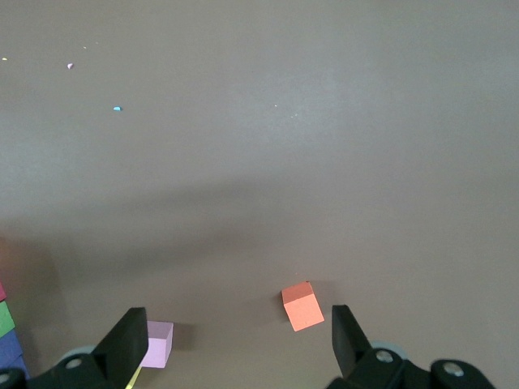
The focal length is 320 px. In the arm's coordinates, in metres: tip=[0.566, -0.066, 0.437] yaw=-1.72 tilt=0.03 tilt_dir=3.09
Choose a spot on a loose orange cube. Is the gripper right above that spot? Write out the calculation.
Loose orange cube: at (302, 306)
Spot straight below the gripper: (252, 193)
Gap right in the image ≈ 0.088 m
Gap up in the image ≈ -0.205 m
Image right, in the arm's axes = (cos(yaw), sin(yaw)) = (cos(-1.72), sin(-1.72)) = (-0.149, -0.989)
Image up, in the arm's axes = (-sin(yaw), cos(yaw)) = (0.989, -0.149)
Move = gap right × image right + gap up × image up = 0.088 × (-0.149, -0.989) + (-0.205) × (0.989, -0.149) = (-0.216, -0.056) m
Goal = tip + move = (0.566, -0.066) + (-0.216, -0.056) = (0.350, -0.122) m
Length of the move = √((-0.216)² + (-0.056)²) = 0.223 m
Lined up (within 0.02 m)? 0.223 ≥ 0.02, so no
